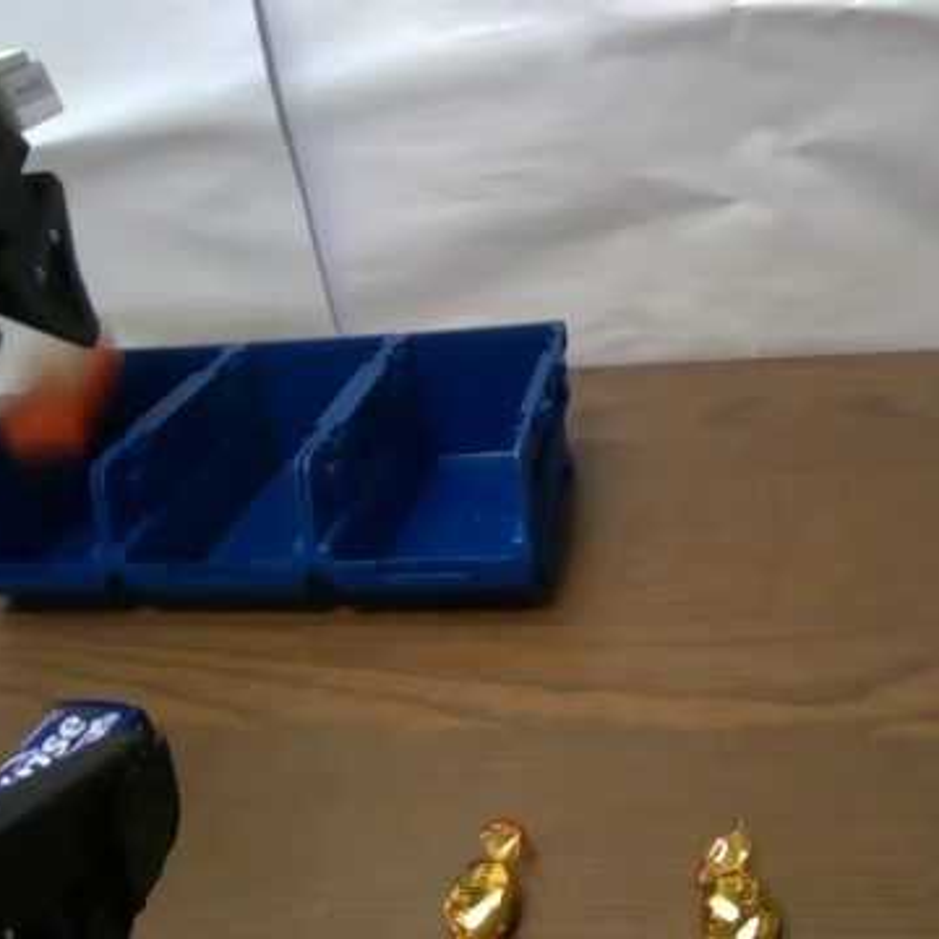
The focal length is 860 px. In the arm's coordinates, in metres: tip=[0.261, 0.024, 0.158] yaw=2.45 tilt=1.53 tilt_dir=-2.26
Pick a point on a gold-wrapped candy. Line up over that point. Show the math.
Gold-wrapped candy: at (483, 903)
Spot straight below the gripper: below the picture
Error right in the picture ≈ -0.049 m
Error up in the picture ≈ 0.084 m
Picture right, in the arm's axes = (cos(yaw), sin(yaw)) = (cos(2.45), sin(2.45)) = (-0.770, 0.638)
Picture up, in the arm's axes = (-sin(yaw), cos(yaw)) = (-0.638, -0.770)
Move = error right · picture right + error up · picture up = -0.049 · (-0.770, 0.638) + 0.084 · (-0.638, -0.770) = (-0.016, -0.096) m
Target = tip + move = (0.261, 0.024) + (-0.016, -0.096) = (0.245, -0.072) m
Length of the move = √((-0.016)² + (-0.096)²) = 0.097 m
Already lined up (within 0.02 m)? 0.097 ≥ 0.02, so no
